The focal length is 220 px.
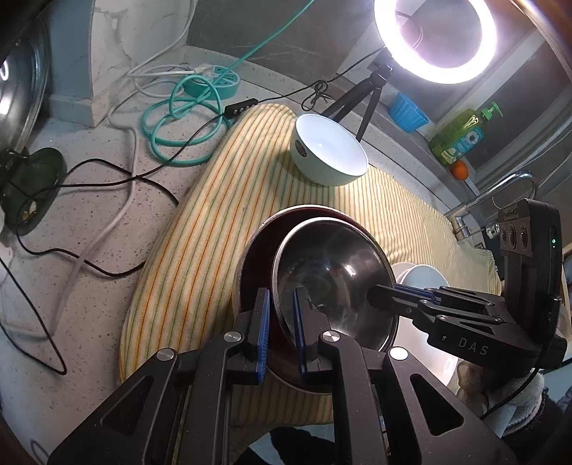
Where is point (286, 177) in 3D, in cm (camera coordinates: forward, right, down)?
(27.2, 0.5, -7.6)

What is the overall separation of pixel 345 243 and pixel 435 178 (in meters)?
0.573

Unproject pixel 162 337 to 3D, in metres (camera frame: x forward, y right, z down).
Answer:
(0.150, -0.099, 0.083)

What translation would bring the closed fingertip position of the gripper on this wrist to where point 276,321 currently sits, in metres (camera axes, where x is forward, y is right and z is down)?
(-0.011, -0.003, 0.014)

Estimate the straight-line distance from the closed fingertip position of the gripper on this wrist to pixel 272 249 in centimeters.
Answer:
3.0

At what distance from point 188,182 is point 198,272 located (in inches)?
4.99

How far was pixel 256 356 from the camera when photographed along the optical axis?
72 mm

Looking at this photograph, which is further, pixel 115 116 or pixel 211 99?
pixel 211 99

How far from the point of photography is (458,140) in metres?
0.416

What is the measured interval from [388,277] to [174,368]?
0.168 metres

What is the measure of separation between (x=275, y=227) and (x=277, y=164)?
15.5cm

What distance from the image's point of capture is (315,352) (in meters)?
0.073

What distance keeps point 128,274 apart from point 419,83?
2.506 feet

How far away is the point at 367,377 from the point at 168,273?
6.78 inches

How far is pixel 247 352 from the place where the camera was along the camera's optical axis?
0.075m

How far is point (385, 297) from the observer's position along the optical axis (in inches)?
6.06

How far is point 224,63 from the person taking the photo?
371 mm

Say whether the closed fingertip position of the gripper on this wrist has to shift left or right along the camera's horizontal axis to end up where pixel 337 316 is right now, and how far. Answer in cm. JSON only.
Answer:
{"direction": "right", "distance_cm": 4.7}

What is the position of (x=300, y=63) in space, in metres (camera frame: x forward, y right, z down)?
(0.369, 0.039, -0.380)

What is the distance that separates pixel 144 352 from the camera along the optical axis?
0.136 meters

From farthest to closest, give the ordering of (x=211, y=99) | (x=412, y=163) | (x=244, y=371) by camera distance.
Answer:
1. (x=412, y=163)
2. (x=211, y=99)
3. (x=244, y=371)

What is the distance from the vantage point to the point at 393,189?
38.9cm

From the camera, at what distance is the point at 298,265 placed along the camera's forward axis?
0.173 meters

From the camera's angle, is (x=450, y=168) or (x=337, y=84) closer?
(x=337, y=84)

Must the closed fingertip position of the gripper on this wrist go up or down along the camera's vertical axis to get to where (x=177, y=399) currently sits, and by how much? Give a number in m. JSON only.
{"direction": "down", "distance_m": 0.023}

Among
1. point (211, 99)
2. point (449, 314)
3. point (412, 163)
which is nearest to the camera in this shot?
point (449, 314)
